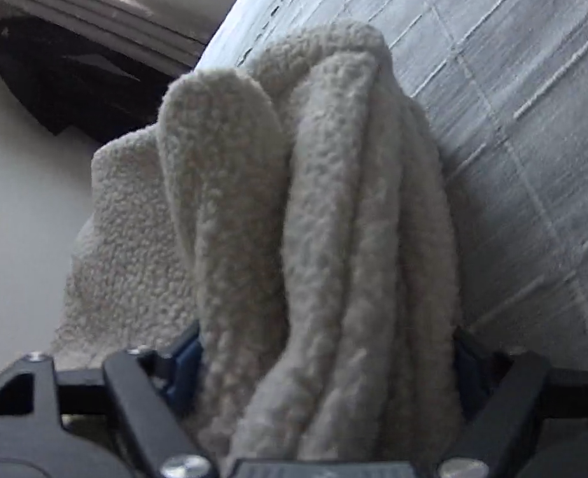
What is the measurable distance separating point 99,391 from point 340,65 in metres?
0.104

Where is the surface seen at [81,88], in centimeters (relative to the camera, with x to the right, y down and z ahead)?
(-105.2, -72.4, 206.7)

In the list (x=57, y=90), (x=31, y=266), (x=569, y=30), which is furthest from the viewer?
(x=57, y=90)

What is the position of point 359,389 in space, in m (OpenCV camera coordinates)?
(0.013, 0.032, 0.095)

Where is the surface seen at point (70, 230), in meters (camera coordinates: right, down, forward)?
(-1.000, -0.030, 1.947)

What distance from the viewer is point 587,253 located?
12.3cm

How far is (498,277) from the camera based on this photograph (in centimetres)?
15.4

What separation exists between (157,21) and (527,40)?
2241 mm

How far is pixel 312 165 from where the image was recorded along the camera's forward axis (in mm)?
114

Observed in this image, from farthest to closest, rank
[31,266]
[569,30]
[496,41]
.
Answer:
1. [31,266]
2. [496,41]
3. [569,30]

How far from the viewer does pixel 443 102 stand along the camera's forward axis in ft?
0.710

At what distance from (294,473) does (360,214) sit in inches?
2.58

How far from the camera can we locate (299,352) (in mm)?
98

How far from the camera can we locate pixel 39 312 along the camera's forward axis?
1647 millimetres

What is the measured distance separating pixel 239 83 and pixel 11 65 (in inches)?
97.76

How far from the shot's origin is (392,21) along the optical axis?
0.980 ft

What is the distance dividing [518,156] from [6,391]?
0.175m

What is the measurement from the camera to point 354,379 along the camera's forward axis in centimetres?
9.5

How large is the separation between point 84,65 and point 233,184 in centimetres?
232.5

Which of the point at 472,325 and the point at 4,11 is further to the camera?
the point at 4,11

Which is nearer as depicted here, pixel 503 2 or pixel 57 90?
pixel 503 2

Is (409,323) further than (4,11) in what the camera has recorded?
No

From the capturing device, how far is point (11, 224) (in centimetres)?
177.7
